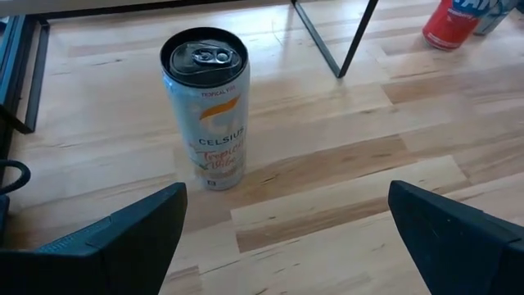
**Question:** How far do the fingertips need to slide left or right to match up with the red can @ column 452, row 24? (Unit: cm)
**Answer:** right by 27.3

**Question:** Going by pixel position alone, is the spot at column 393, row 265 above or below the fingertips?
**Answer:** below

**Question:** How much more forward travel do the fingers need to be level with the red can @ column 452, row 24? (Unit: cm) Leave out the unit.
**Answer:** 34.1

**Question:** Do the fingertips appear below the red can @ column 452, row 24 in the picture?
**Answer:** yes

